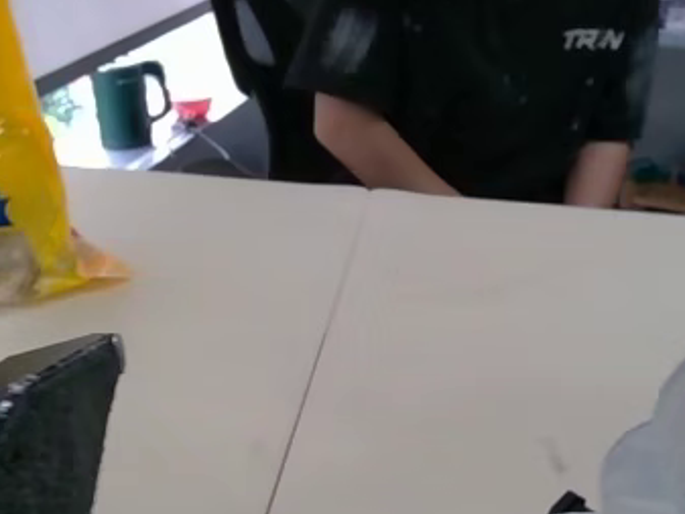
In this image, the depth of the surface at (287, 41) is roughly ninety-seven centimetres.
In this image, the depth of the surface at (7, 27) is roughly forty-seven centimetres.
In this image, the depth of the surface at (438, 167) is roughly ninety-six centimetres.
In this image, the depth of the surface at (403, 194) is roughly seventy-eight centimetres.
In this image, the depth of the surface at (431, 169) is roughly ninety-six centimetres.
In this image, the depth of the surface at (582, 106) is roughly ninety-five centimetres.
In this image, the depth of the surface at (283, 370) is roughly forty-nine centimetres.
